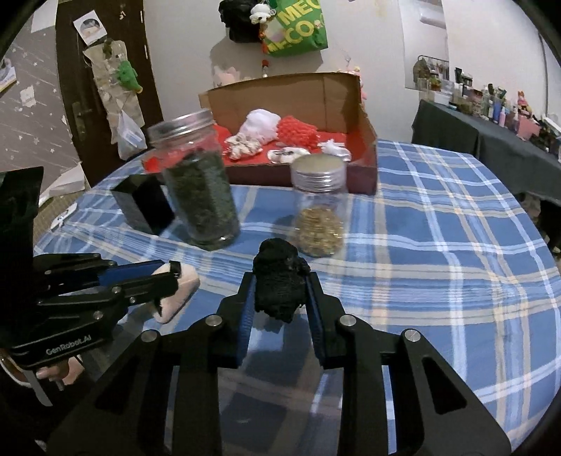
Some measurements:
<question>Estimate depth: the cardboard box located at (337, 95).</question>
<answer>The cardboard box located at (337, 95) sits about 15.3 inches away.</answer>
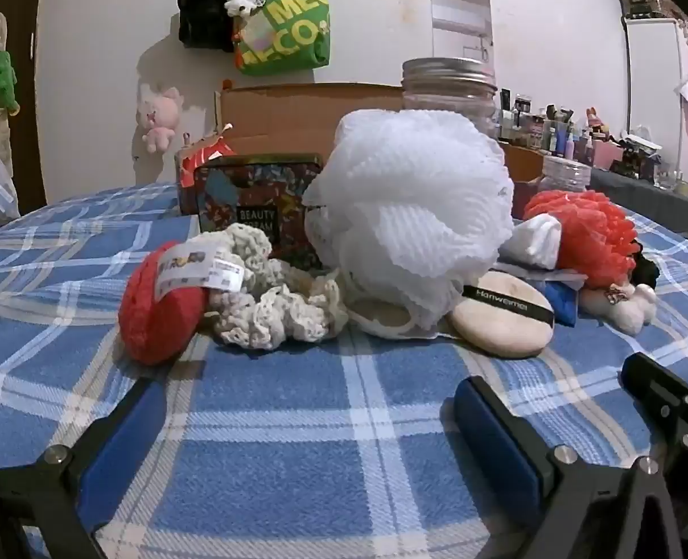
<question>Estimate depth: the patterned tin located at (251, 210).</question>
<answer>The patterned tin located at (251, 210) sits about 7.0 inches away.</answer>
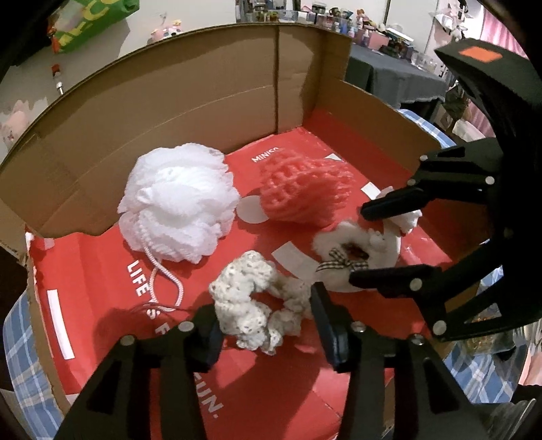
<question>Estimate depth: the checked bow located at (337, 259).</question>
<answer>The checked bow located at (337, 259) sits about 5.7 inches away.</answer>
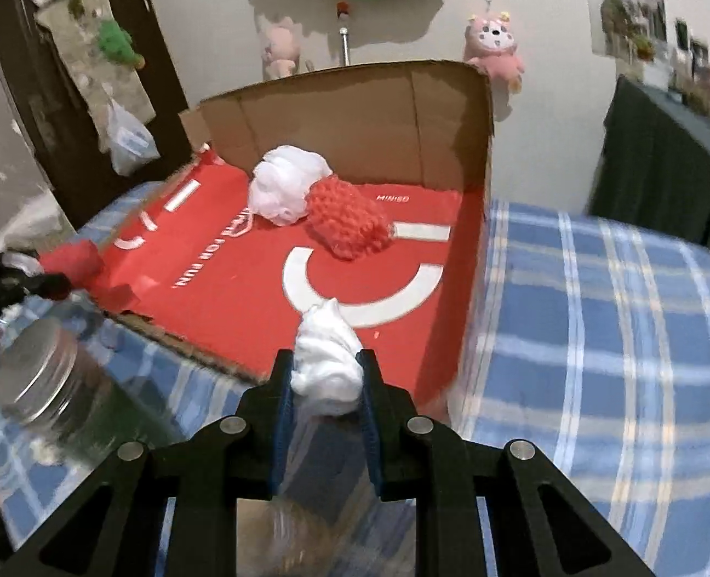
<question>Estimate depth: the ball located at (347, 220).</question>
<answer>The ball located at (347, 220) sits about 10.6 inches away.</answer>
